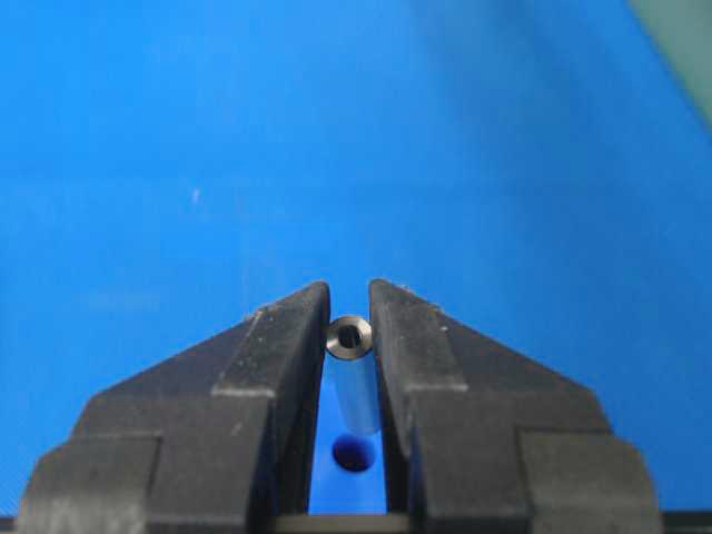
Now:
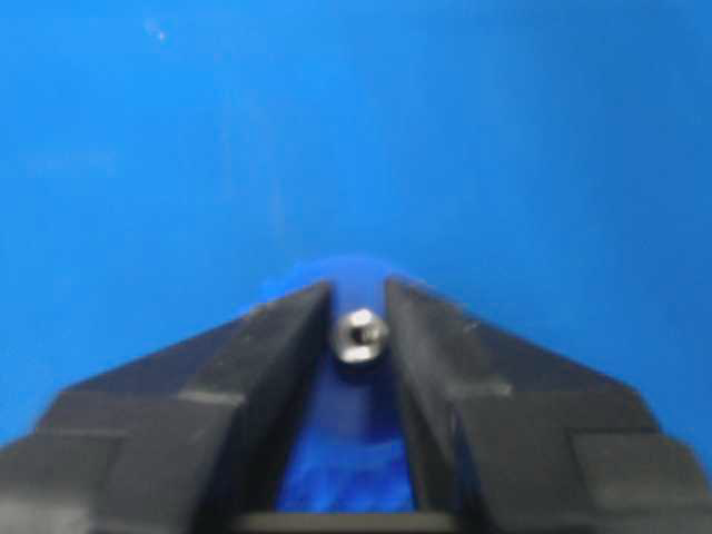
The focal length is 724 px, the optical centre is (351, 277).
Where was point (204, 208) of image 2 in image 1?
hidden
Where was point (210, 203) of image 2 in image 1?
hidden
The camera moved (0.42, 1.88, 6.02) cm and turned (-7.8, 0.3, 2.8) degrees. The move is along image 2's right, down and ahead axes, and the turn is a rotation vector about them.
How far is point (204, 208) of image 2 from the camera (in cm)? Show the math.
Match in image 1: hidden, so can't triangulate
Depth ~ 20.7 cm
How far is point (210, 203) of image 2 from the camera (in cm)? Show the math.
Match in image 1: hidden, so can't triangulate
Depth ~ 20.7 cm
